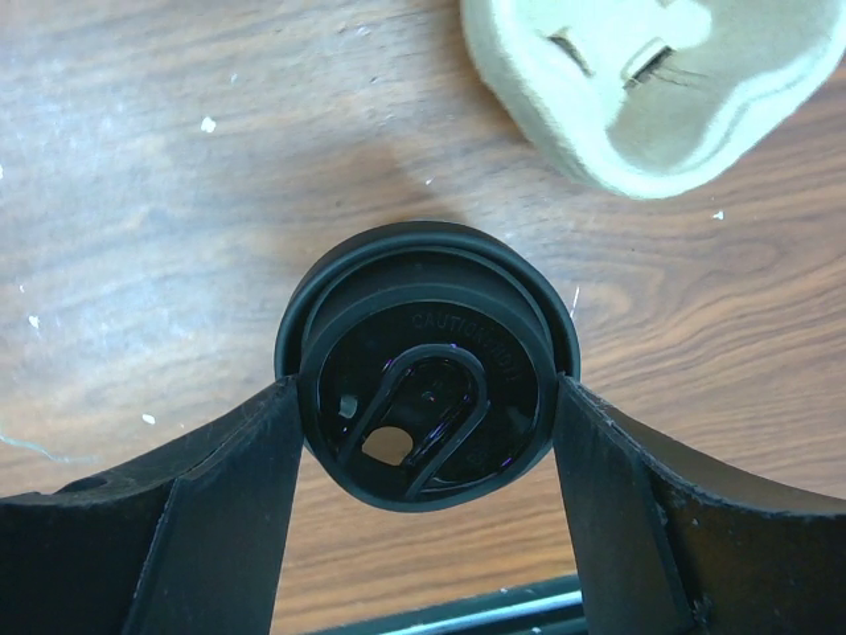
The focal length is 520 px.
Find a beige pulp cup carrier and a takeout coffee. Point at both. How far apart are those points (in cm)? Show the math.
Beige pulp cup carrier: at (648, 80), depth: about 19.1 cm
Takeout coffee: at (426, 364), depth: about 13.7 cm
Gap across the image: about 13.0 cm
Depth gap = 19.1 - 13.7 = 5.4 cm
Distance = sqrt(gap across the image^2 + depth gap^2) = sqrt(13.0^2 + 5.4^2) = 14.1 cm
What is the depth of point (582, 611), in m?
0.336
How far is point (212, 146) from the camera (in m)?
0.212
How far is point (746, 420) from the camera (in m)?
0.296
